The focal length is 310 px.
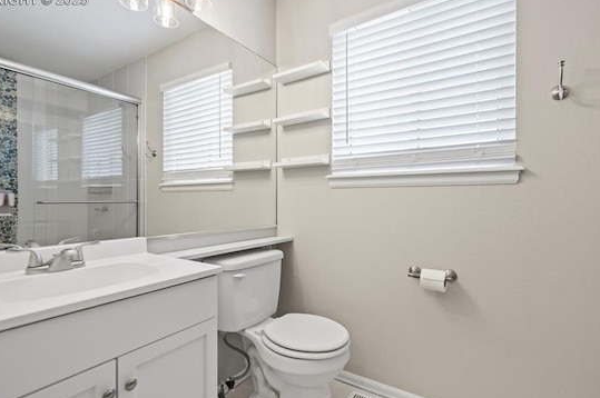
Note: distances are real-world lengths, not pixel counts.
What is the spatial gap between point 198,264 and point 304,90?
131 centimetres

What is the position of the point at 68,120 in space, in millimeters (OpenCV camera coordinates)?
(-851, -289, 1178)

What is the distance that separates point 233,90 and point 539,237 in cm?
176

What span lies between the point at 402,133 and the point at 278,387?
141cm

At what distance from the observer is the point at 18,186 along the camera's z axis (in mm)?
1058

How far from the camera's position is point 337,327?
5.01 feet

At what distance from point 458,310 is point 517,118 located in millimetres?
923

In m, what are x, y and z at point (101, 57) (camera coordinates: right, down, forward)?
(-0.80, -0.57, 1.29)

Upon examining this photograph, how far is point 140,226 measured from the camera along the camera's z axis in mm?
1423

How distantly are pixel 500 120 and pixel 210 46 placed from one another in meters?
1.53

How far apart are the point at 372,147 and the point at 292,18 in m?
1.07

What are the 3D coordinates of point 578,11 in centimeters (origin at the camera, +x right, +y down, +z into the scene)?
(110, -74, 121)

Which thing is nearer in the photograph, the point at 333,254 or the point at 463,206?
the point at 463,206

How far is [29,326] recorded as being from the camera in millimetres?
707

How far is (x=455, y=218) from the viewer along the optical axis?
1479 millimetres

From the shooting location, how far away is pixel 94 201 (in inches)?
49.7

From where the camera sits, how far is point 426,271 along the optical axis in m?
1.49

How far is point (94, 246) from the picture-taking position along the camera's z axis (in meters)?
1.25

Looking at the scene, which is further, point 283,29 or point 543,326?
point 283,29

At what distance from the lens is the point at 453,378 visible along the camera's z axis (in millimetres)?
1491

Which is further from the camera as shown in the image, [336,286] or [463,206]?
[336,286]

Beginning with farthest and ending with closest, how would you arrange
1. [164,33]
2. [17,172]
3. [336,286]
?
[336,286], [164,33], [17,172]

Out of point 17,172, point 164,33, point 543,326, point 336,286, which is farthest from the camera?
point 336,286
